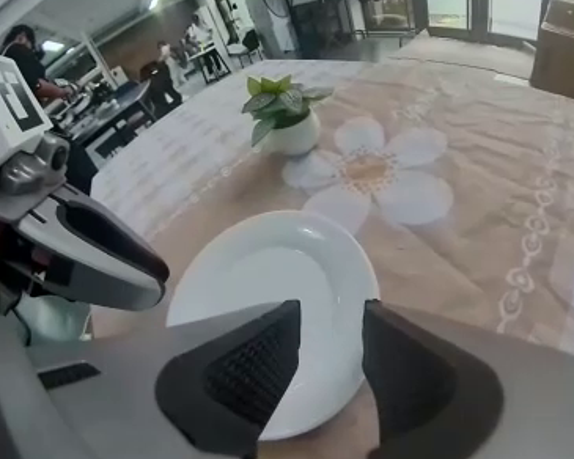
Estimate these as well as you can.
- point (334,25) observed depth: 2.47m.
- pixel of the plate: (272,272)
